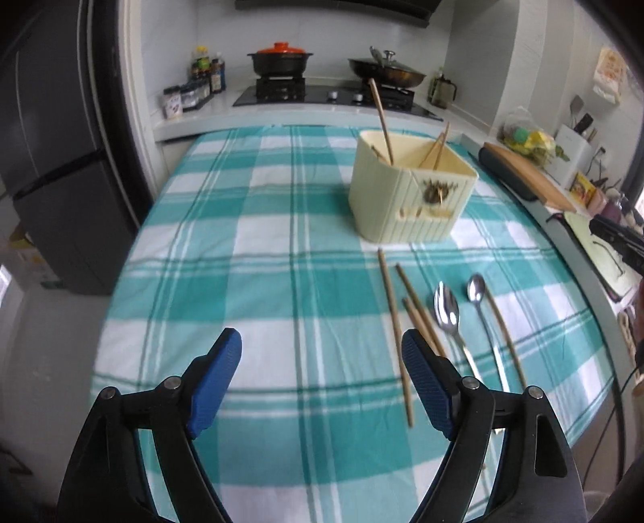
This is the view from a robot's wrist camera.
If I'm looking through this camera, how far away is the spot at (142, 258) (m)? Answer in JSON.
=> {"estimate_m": 0.298}
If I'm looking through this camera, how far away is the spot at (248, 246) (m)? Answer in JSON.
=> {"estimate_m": 0.328}
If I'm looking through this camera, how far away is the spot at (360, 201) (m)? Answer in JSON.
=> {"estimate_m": 0.353}
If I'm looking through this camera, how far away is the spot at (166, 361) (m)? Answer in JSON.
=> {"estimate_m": 0.214}
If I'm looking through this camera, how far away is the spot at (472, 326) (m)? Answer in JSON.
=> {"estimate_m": 0.270}
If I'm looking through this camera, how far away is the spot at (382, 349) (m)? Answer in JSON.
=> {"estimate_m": 0.248}
